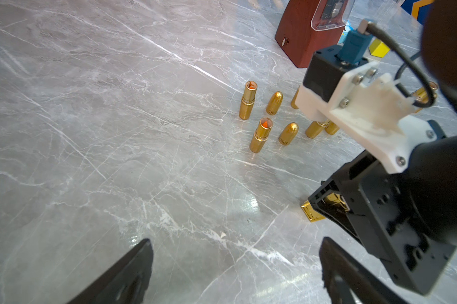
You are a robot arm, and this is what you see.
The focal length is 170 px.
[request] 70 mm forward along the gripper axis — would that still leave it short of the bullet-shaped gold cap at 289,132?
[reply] yep
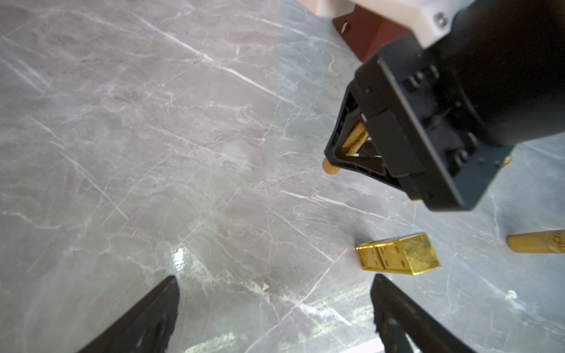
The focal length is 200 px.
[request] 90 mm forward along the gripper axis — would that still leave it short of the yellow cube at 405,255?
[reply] nope
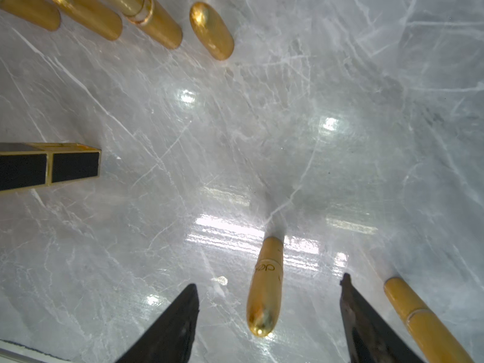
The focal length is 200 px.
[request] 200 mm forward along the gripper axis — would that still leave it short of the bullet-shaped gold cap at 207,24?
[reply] nope
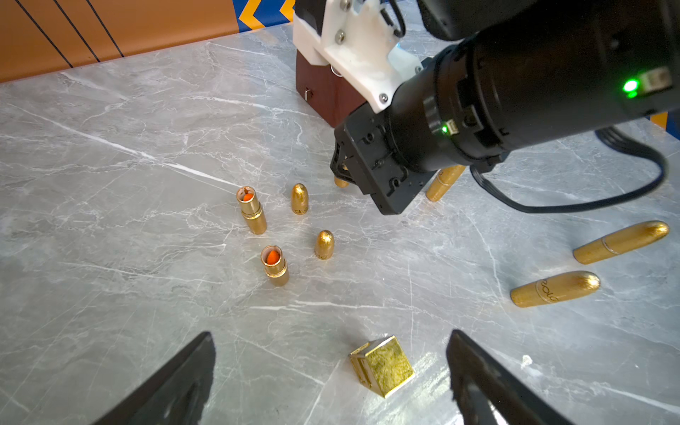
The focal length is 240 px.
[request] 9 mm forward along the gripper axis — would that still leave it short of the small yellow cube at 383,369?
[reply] yep
